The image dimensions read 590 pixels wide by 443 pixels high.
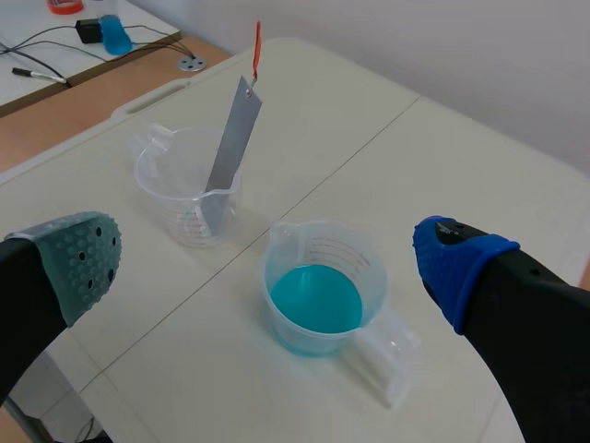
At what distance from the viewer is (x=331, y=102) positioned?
520mm

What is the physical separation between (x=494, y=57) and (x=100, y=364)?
66.4cm

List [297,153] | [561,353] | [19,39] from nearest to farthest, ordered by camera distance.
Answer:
[561,353] < [297,153] < [19,39]

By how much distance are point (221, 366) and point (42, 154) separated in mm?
335

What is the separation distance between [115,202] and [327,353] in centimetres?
27.5

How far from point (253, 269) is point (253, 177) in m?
0.123

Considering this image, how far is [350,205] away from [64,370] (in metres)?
0.309

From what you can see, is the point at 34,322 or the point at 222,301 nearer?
the point at 34,322

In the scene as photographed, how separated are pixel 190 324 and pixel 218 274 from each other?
0.175 feet

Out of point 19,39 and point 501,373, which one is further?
point 19,39

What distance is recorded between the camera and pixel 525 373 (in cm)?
7.3

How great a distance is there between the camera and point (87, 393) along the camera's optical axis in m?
0.278

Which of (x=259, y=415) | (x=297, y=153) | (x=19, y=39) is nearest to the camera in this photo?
(x=259, y=415)

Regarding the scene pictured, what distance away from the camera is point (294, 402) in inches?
11.19

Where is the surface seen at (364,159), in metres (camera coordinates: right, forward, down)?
(0.081, 0.456, -0.076)

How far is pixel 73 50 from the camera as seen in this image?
35.96 inches

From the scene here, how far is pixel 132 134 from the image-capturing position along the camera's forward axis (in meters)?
0.457

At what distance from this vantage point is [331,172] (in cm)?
43.9

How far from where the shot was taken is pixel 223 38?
946 millimetres

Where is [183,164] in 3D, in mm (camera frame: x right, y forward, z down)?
(-118, 364, -55)

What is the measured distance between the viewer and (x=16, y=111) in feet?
2.599

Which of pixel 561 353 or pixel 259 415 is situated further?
pixel 259 415

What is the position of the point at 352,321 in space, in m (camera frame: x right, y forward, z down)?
(0.045, 0.308, 0.088)
